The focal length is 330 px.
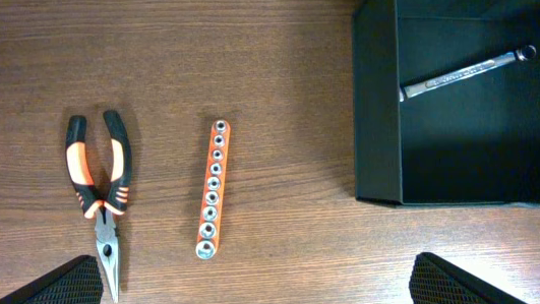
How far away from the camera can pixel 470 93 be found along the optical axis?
0.33m

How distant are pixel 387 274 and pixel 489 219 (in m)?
0.11

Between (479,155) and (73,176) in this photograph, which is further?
(479,155)

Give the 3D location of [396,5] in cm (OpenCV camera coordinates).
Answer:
(9.1, -10.6, 24.3)

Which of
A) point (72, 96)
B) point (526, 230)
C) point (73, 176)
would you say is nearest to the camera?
point (73, 176)

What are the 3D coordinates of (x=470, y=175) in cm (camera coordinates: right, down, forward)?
(19.1, 2.2, 31.9)

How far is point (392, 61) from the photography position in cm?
24.3

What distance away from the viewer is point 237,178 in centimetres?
30.3

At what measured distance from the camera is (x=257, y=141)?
0.31 metres

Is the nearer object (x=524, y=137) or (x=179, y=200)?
(x=179, y=200)

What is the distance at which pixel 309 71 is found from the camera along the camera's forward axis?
31.8 cm

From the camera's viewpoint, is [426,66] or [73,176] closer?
[73,176]

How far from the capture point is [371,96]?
278 millimetres

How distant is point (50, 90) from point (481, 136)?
0.41m

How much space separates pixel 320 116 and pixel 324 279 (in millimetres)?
150

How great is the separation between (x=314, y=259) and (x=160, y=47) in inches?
9.64

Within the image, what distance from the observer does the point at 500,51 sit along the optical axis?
33.3cm

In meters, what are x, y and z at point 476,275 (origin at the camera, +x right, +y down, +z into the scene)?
(0.193, 0.116, 0.313)

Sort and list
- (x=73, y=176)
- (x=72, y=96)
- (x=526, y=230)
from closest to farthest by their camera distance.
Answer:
(x=73, y=176)
(x=72, y=96)
(x=526, y=230)

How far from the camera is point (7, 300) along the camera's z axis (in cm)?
6.4

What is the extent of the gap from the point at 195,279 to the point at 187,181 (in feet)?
0.29

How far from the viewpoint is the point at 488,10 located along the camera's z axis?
320 mm

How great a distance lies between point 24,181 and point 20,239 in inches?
2.03
